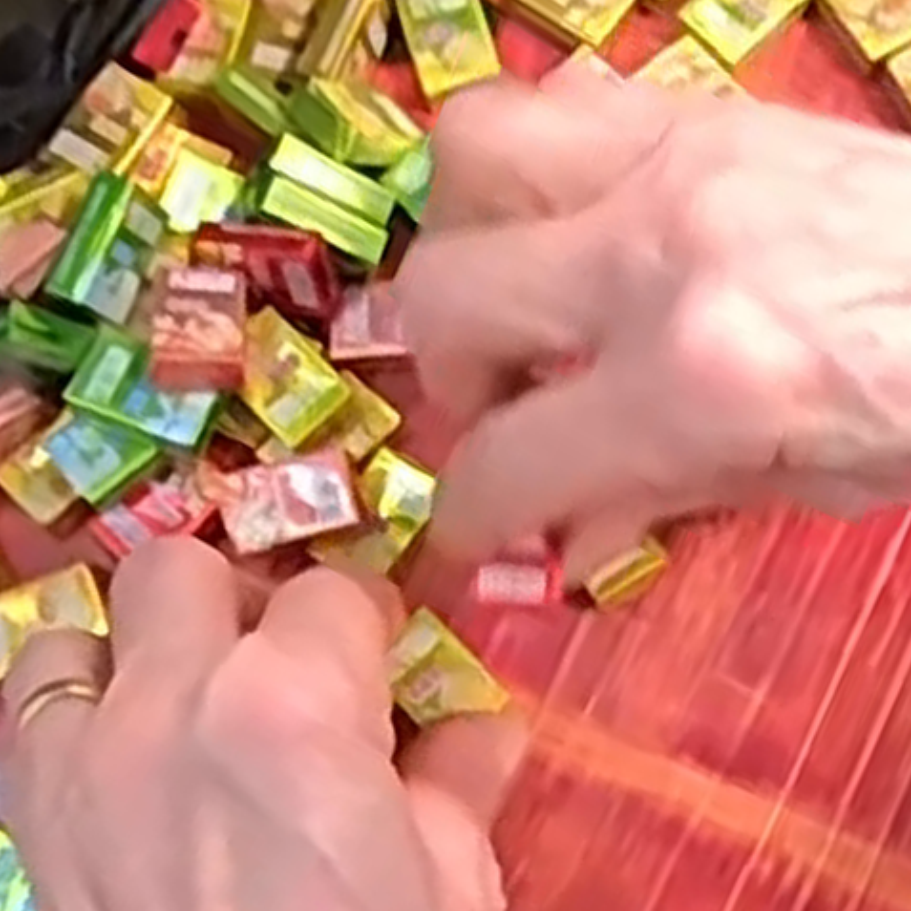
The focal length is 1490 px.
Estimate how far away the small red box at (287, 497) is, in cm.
28.1
